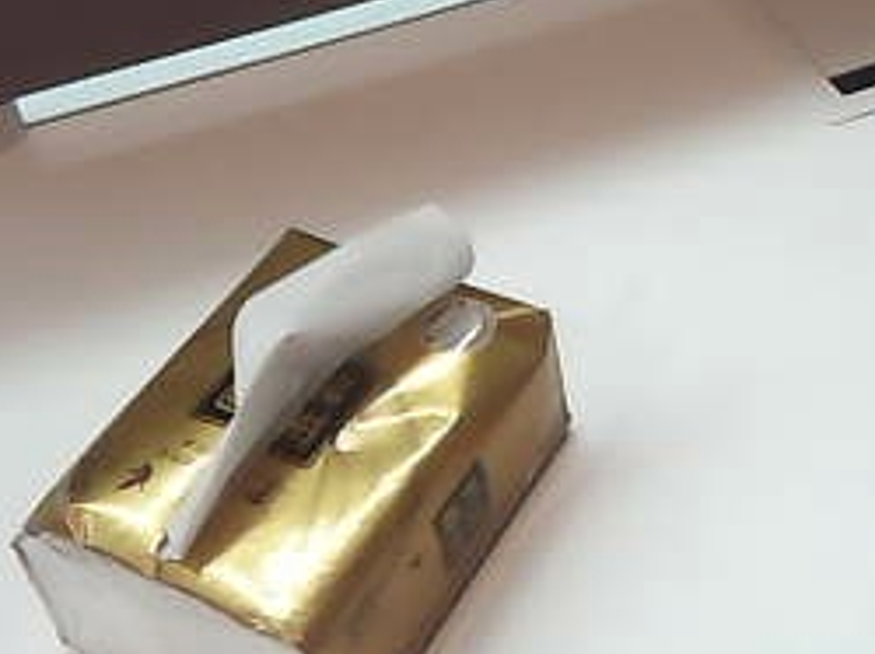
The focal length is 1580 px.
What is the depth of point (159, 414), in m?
0.451
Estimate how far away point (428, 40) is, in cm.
68.6
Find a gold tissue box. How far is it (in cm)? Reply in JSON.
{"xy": [344, 543], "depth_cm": 42.2}
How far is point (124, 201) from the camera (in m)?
0.619
